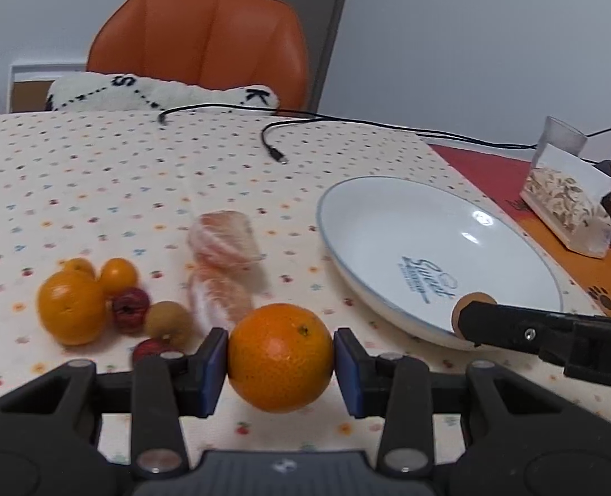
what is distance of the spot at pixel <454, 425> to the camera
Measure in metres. 0.219
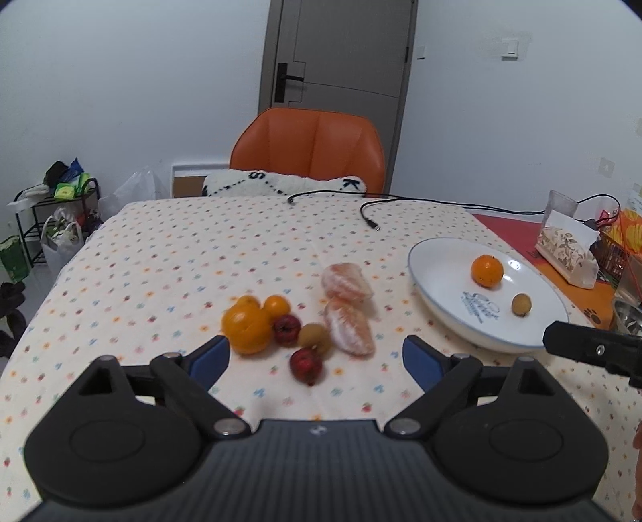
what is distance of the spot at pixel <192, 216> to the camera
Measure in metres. 0.436
